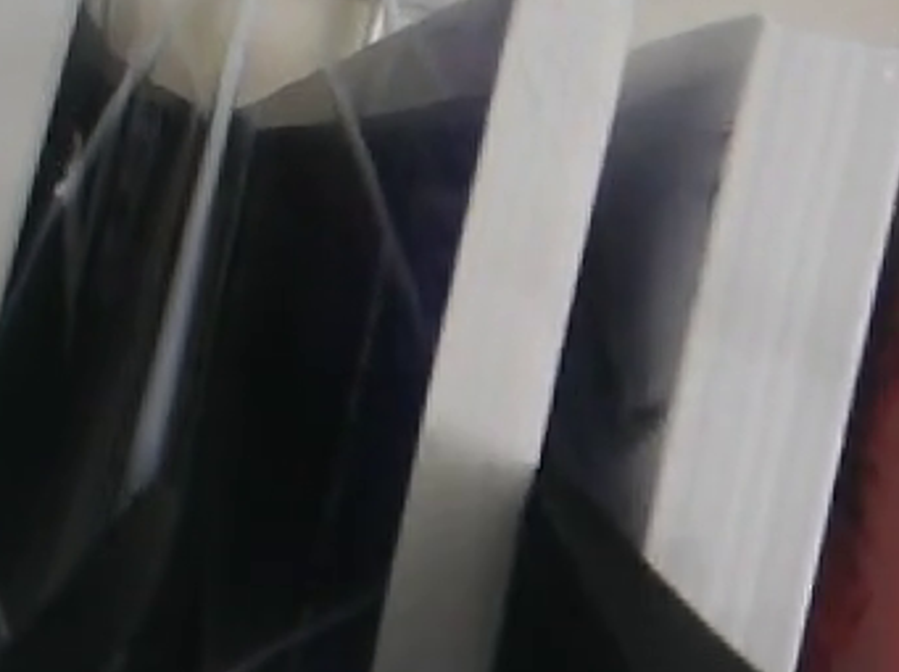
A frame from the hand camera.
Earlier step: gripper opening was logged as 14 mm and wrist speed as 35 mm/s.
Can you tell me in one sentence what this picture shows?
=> It is a blurry close-up of long white strips with dark, partly shiny surfaces between them.
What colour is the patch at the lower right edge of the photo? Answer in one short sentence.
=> The patch at the lower right edge is red.
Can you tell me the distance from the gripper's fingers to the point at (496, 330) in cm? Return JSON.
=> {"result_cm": 3}
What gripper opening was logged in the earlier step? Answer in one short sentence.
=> The logged gripper opening was 14 mm.
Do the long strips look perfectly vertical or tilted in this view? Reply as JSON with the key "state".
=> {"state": "tilted"}
